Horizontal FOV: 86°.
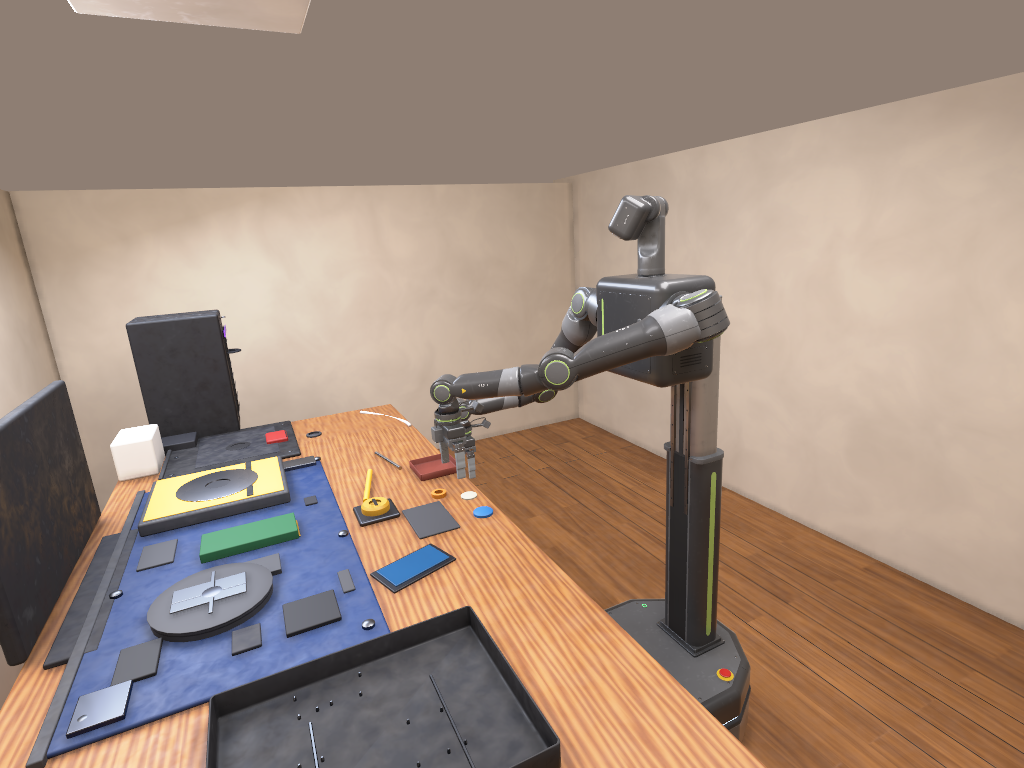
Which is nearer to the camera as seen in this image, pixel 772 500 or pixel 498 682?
pixel 498 682

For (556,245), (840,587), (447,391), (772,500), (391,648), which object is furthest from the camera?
(556,245)

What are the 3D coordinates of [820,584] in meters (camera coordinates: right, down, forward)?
(1.367, 0.888, 2.446)

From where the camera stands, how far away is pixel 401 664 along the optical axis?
1.143m

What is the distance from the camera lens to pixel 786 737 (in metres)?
1.732

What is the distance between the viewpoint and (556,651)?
1.157 m

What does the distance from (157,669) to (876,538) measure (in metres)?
2.836

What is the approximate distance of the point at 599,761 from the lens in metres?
0.911

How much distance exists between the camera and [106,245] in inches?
123.65

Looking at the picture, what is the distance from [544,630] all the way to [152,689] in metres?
0.801

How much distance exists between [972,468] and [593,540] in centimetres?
164.1

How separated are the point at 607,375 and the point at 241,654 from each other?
3.493 meters

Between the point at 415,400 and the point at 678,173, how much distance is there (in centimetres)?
236.7

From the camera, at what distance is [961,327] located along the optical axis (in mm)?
2136

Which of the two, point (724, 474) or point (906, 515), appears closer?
point (906, 515)

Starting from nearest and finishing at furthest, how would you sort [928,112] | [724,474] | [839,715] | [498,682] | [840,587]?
[498,682]
[839,715]
[928,112]
[840,587]
[724,474]

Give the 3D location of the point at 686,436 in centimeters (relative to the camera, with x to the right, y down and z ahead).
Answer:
(50.5, 15.2, 159.8)

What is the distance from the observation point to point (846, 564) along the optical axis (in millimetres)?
2576

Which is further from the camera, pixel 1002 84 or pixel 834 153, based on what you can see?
pixel 834 153

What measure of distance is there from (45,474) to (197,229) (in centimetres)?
227.9

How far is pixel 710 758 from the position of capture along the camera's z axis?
0.905 metres

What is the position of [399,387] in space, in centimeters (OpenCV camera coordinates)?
(-83.0, 2.6, 407.4)

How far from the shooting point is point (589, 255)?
4.301 meters
